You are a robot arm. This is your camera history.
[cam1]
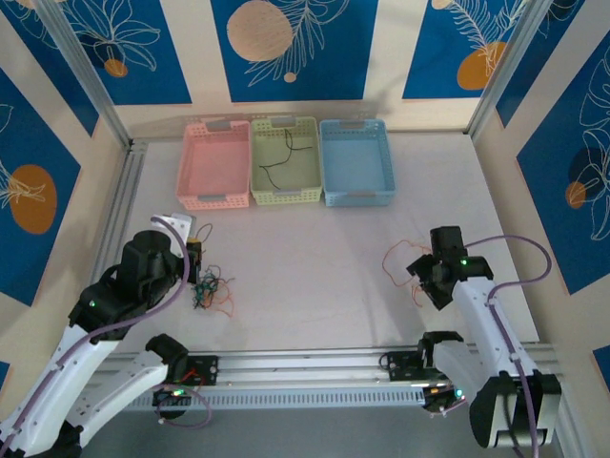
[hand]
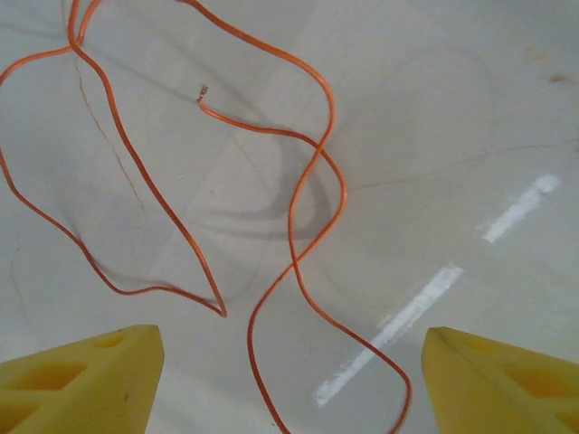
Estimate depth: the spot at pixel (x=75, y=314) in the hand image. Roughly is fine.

approx. 20 cm

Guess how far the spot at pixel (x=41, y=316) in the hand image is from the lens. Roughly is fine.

approx. 20 cm

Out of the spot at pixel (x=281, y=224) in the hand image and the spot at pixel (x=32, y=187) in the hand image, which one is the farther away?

the spot at pixel (x=32, y=187) in the hand image

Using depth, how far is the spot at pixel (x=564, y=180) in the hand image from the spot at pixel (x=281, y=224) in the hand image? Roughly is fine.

approx. 11 cm

